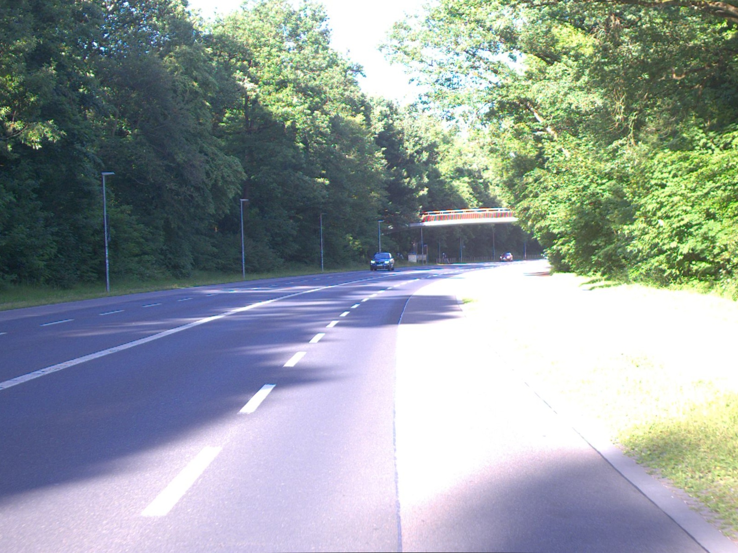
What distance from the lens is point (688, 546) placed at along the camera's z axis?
338 inches

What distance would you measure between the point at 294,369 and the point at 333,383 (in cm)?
231

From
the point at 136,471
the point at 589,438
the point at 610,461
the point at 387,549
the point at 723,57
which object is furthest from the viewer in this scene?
the point at 723,57

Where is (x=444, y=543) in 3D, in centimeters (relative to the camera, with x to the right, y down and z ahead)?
(40, 140, 838)

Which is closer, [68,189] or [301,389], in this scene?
[301,389]

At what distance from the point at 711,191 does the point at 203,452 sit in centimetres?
3693

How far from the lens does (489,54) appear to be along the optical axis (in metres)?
76.0

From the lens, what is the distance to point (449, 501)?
9.97m

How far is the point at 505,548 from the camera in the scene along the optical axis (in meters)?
8.30

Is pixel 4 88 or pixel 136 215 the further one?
pixel 136 215

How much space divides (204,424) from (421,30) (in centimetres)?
6545

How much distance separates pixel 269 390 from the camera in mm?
17739

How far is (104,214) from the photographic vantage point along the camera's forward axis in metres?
73.0

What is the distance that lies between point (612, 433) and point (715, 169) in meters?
27.2

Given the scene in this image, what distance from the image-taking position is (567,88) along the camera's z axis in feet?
226

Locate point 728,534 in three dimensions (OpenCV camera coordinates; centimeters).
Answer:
(202, 144, 887)

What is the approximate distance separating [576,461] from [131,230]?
65.6 metres

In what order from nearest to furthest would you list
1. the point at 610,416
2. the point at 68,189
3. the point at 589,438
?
the point at 589,438 < the point at 610,416 < the point at 68,189

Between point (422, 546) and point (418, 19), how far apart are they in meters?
71.7

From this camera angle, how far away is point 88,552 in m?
8.27

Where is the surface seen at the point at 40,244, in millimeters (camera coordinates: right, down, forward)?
(-13297, -1303, 64279)

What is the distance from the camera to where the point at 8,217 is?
6159 cm

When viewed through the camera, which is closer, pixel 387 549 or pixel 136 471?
pixel 387 549
